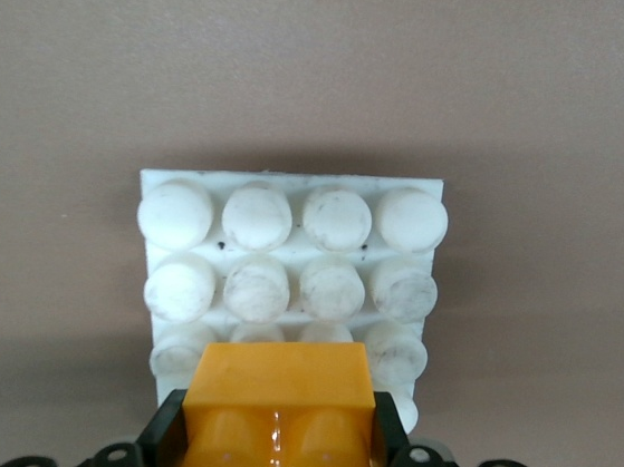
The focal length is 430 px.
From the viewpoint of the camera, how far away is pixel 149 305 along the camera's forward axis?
177 millimetres

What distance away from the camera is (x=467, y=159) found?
7.82 inches

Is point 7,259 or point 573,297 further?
point 573,297

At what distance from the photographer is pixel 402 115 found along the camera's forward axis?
0.623 ft

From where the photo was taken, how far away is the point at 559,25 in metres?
0.186

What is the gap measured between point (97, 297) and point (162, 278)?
47 millimetres

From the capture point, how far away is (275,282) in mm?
180

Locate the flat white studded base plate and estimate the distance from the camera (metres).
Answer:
(295, 278), 0.196 metres

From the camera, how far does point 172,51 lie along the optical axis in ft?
0.567

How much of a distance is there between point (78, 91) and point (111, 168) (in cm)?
3.2

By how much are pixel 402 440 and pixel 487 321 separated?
0.124 metres

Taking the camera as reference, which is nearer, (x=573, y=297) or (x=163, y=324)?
(x=163, y=324)

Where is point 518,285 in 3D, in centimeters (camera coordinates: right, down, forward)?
(10.5, 2.7, 22.0)

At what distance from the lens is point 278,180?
0.188 m

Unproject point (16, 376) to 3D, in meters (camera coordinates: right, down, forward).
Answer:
(-0.144, 0.069, 0.205)

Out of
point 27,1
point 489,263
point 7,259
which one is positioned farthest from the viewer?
point 489,263

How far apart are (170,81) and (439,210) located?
0.122 meters

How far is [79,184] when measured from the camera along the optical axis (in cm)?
18.4
